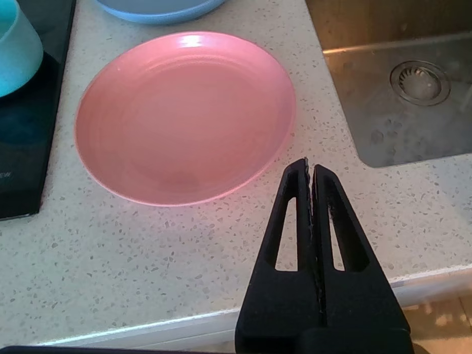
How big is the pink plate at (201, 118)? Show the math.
Physical size ≈ 20.8 cm
Edge pixels: (76, 118), (294, 118)
Size in the image = 294 − 76 = 218 px
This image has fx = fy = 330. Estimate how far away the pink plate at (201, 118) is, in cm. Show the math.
Depth = focal length × physical size ÷ size in the image = 330 × 20.8 ÷ 218 = 31.5 cm
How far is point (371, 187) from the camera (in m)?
0.303
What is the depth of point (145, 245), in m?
0.279
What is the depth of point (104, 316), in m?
0.251
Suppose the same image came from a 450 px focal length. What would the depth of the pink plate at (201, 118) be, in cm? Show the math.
Depth = focal length × physical size ÷ size in the image = 450 × 20.8 ÷ 218 = 42.9 cm
